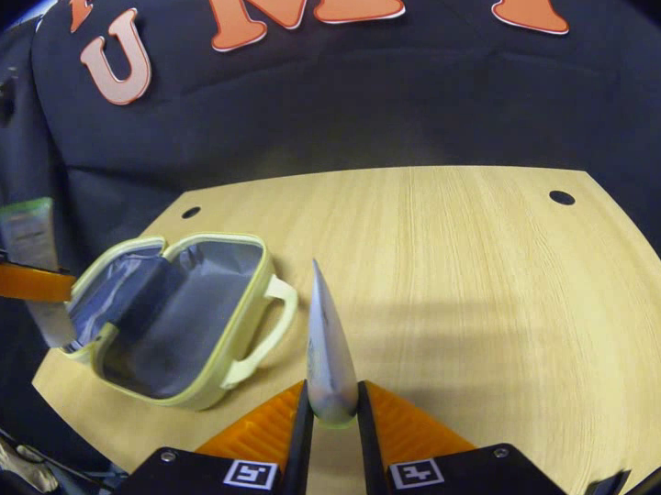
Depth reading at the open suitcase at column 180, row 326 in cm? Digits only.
38.6
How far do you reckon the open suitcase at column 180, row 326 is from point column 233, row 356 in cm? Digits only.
14.8
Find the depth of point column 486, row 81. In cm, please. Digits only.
40.0
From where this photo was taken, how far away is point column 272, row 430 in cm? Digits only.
9.1
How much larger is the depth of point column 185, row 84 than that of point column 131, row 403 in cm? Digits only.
19.0
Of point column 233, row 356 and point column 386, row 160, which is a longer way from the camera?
point column 386, row 160
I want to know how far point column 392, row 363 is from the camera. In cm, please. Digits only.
29.7
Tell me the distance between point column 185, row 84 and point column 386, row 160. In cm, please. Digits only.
49.0
